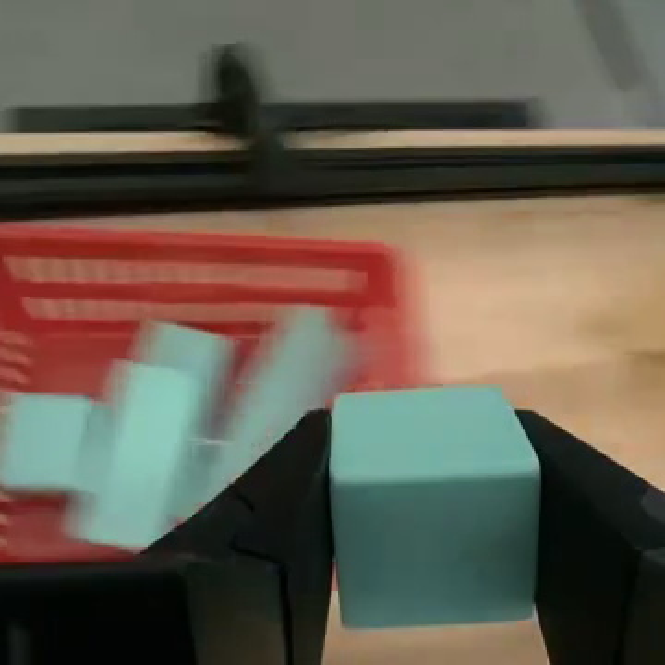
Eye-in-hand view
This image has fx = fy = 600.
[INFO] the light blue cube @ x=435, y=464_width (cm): 3
